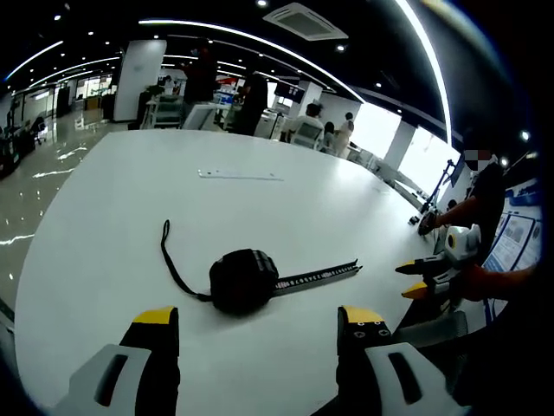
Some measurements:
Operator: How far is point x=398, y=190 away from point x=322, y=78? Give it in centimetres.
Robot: 480.7 centimetres
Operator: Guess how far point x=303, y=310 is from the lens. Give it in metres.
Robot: 0.262 metres
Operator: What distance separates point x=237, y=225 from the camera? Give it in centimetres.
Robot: 37.8 centimetres
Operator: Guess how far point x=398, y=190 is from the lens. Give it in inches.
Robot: 95.7 inches
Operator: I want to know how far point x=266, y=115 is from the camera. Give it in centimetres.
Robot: 338.4 centimetres
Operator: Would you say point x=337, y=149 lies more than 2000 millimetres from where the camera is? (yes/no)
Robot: yes
